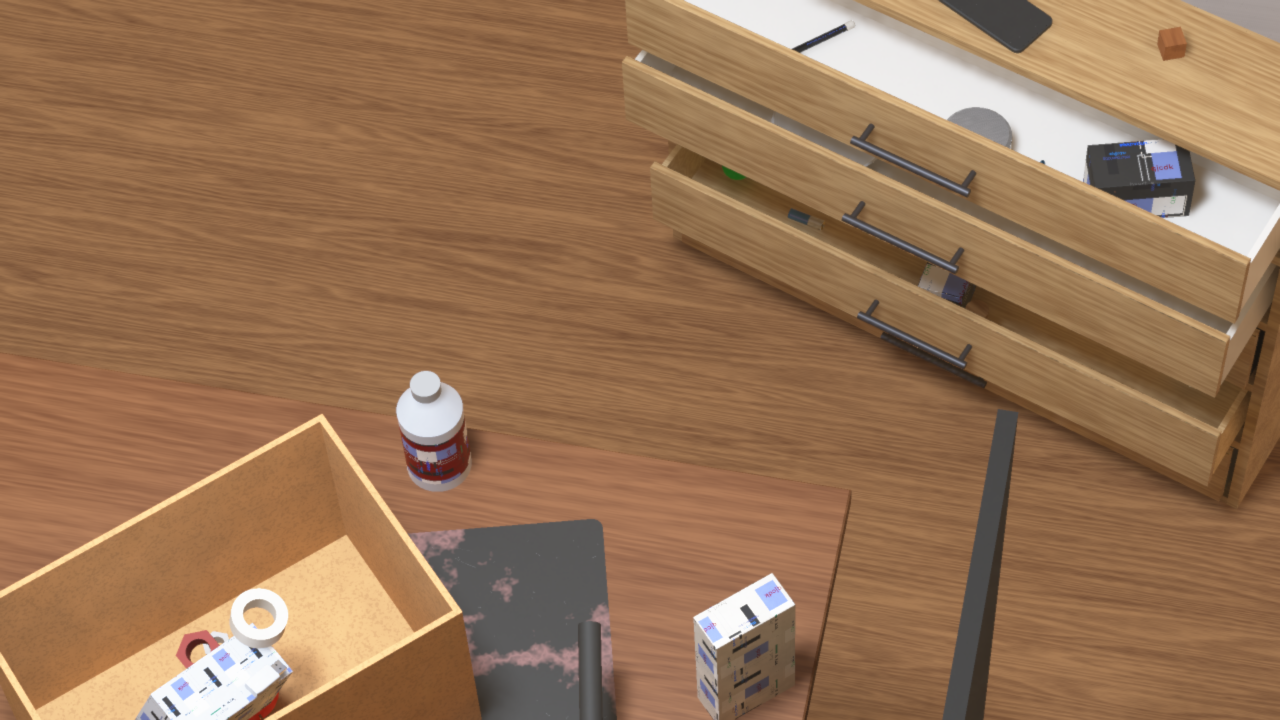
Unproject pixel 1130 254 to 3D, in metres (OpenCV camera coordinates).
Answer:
(0.574, -0.123, 3.719)

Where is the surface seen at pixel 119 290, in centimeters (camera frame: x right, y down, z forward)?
(-73.6, -9.8, 449.6)

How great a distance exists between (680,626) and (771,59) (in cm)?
92.6

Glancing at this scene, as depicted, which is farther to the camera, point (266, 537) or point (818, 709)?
point (818, 709)

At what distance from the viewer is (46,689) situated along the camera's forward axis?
3.109 metres

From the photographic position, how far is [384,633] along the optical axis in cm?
315.7

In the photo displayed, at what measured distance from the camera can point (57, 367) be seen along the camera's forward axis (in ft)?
10.989

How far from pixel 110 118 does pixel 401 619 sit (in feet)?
5.602

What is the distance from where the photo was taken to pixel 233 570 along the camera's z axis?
10.323ft

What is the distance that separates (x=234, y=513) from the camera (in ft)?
10.076

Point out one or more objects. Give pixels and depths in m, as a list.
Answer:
- USB stick (265, 678): 2.966 m

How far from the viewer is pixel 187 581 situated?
311.2cm

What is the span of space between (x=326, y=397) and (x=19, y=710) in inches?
56.03

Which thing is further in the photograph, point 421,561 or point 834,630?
point 834,630

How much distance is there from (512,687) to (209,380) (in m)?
1.400

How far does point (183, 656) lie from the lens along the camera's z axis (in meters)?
3.069

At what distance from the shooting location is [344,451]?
9.905ft

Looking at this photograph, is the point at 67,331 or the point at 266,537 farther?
the point at 67,331
